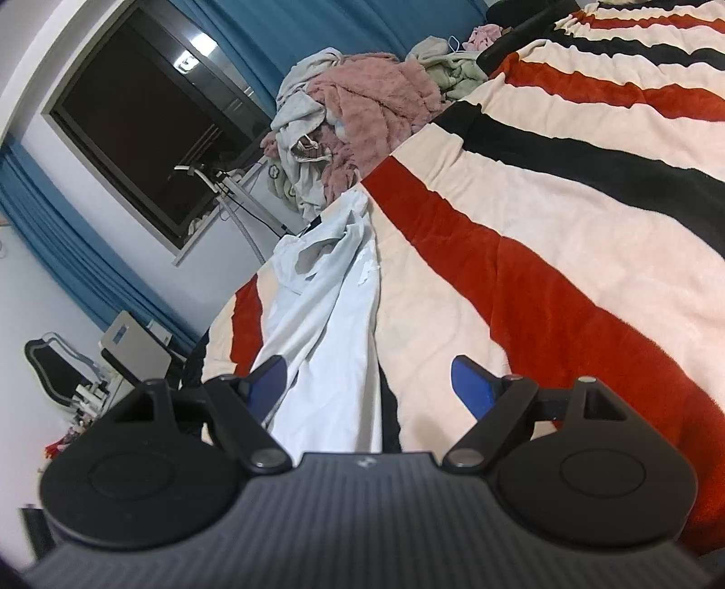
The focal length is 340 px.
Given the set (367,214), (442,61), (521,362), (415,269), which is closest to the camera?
(521,362)

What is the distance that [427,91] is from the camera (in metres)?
1.17

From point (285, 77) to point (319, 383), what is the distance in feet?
4.95

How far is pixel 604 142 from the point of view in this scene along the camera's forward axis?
0.32 m

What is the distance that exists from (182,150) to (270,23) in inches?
35.99

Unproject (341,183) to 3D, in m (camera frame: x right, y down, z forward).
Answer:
(-0.107, -0.396, 1.315)

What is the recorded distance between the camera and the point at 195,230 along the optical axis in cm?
183.3

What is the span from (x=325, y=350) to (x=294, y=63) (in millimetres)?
1667

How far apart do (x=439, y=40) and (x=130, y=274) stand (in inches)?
89.90

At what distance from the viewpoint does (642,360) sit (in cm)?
15.8

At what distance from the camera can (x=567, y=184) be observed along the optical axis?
12.78 inches

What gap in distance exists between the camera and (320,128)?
1253mm

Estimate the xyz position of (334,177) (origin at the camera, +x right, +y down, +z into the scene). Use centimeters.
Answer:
(-13.8, -42.6, 132.0)

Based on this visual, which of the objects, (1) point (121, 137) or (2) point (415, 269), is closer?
(2) point (415, 269)

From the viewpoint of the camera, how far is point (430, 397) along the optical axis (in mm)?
269

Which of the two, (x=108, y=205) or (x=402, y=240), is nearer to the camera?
(x=402, y=240)

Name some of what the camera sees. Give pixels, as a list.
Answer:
- dark window [154,123]

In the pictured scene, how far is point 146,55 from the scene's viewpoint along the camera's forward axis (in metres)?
1.37
